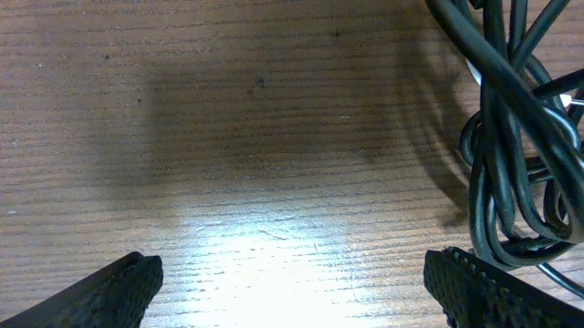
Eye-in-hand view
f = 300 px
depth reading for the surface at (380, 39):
12.9 cm
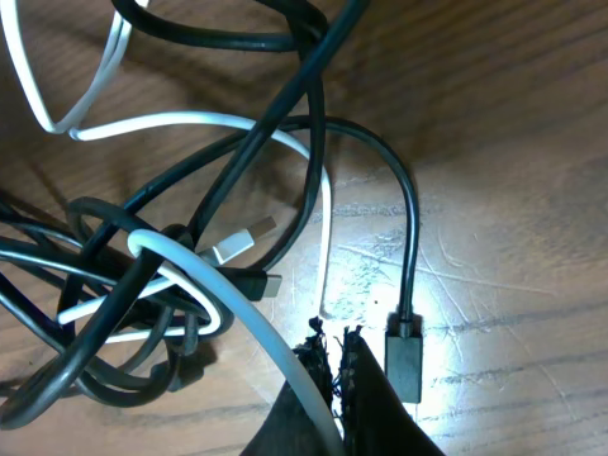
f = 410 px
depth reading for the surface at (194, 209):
17.6 cm
